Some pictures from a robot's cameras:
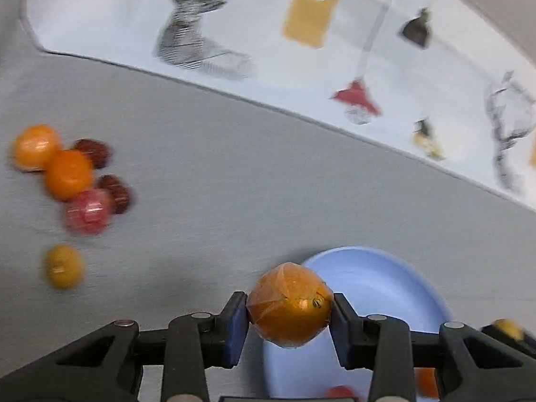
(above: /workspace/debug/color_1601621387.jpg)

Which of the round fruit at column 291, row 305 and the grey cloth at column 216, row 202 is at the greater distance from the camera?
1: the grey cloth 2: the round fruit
1: the grey cloth
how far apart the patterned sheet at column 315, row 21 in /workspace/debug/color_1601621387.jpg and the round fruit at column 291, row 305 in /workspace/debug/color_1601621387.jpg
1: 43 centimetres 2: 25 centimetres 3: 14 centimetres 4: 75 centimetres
1: 43 centimetres
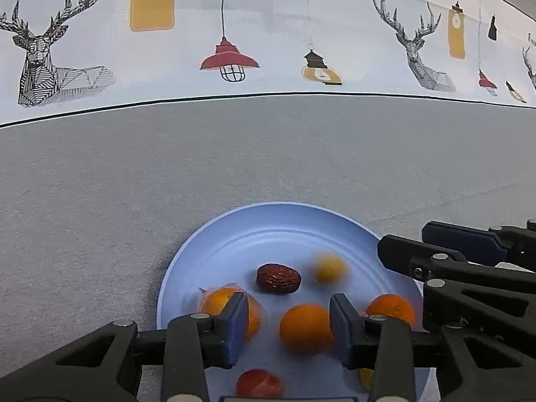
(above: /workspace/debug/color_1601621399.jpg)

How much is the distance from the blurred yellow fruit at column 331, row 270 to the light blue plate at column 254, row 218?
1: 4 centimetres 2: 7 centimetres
2: 7 centimetres
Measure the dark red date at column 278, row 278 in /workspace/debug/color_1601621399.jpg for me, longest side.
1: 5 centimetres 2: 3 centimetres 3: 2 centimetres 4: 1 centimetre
2: 3 centimetres
